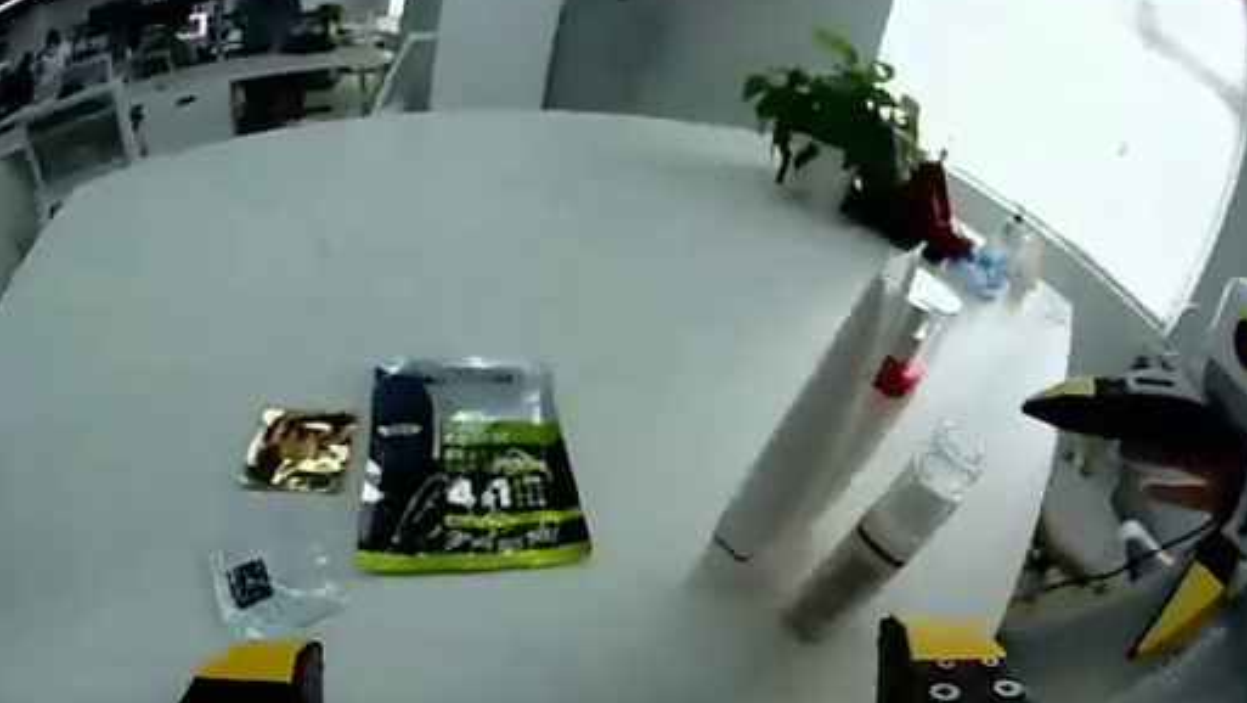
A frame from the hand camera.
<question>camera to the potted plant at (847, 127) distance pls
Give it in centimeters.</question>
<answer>73.7 centimeters</answer>
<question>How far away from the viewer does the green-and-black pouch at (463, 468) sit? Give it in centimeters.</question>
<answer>27.8 centimeters</answer>
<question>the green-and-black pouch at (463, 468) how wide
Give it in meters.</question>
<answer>0.115 meters</answer>
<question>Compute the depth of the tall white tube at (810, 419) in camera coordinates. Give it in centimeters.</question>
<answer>17.3 centimeters</answer>
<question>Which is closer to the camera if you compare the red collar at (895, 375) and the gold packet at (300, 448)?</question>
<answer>The red collar</answer>
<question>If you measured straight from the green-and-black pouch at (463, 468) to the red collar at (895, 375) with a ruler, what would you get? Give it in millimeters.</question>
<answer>226 millimeters</answer>
